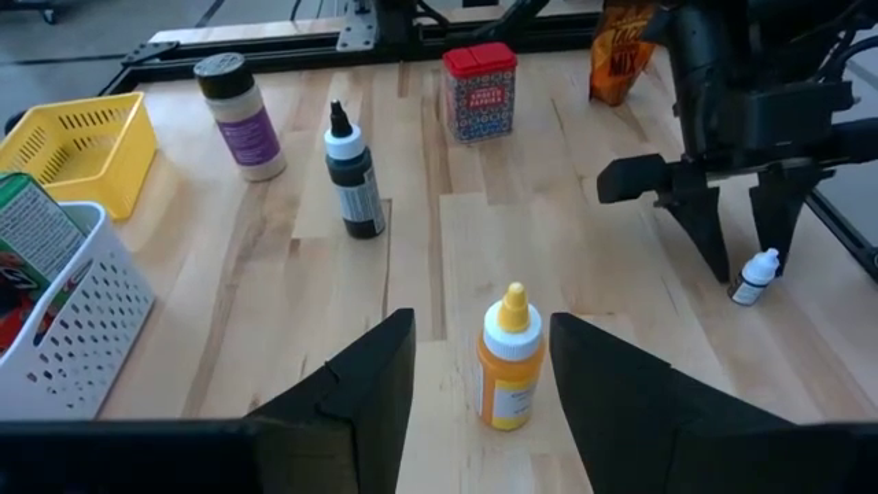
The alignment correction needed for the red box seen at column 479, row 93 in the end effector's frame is 2.5 centimeters to the right and 5.2 centimeters up.
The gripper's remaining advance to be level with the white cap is 22.9 centimeters.
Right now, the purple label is 36.9 centimeters from the gripper tips.
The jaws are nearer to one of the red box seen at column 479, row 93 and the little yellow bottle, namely the little yellow bottle.
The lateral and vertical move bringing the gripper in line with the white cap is 8.1 centimeters to the left and 2.0 centimeters up.
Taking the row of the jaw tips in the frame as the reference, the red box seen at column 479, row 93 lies above it.
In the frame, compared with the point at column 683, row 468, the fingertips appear higher.
